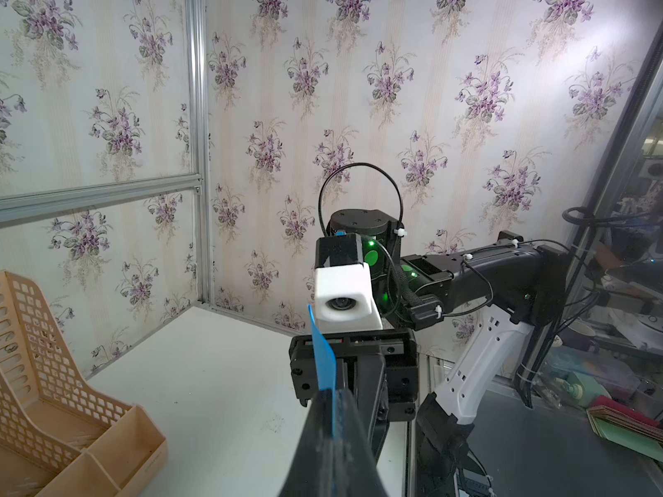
the surface at column 260, row 439 or the surface at column 315, row 86 in front: The surface at column 260, row 439
the surface at column 17, row 167 or the surface at column 548, row 50 in front: The surface at column 17, row 167
the surface at column 44, row 215 or the surface at column 554, row 427 in front: The surface at column 44, row 215
point-to-point distance the surface at column 554, row 427–the surface at column 315, row 86: 1002 mm
distance from camera to the surface at column 73, row 474: 407 mm
